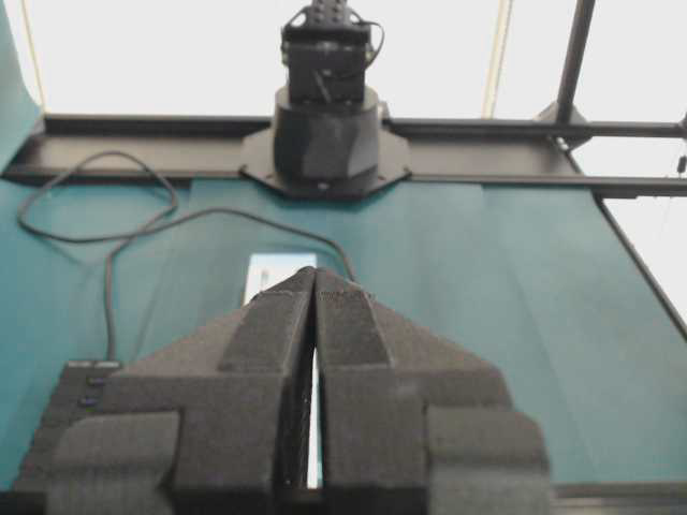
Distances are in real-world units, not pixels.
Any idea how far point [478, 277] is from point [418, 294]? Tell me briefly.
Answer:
They're about 6.8 cm apart.
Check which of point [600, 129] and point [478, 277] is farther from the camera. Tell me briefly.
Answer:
I think point [600, 129].
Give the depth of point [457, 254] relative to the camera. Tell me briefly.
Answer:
Close to 68.8 cm.
